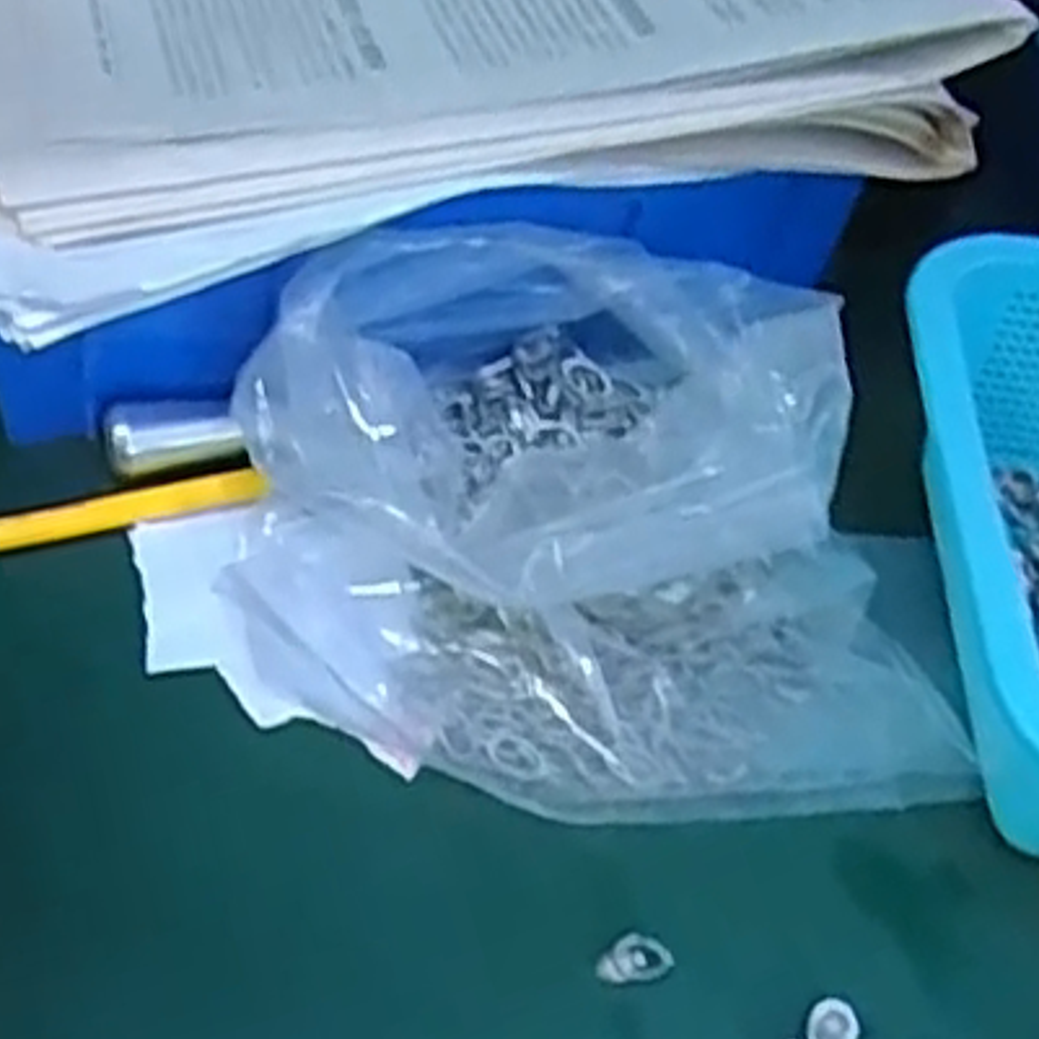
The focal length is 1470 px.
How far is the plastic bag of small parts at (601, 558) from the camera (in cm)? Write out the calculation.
Edges: (222, 581), (874, 581)
Real size ≈ 17.0 cm
Size in the image = 874 − 222 = 652 px
Distance = focal length × real size / size in the image = 1470 × 17.0 / 652 = 38.3 cm
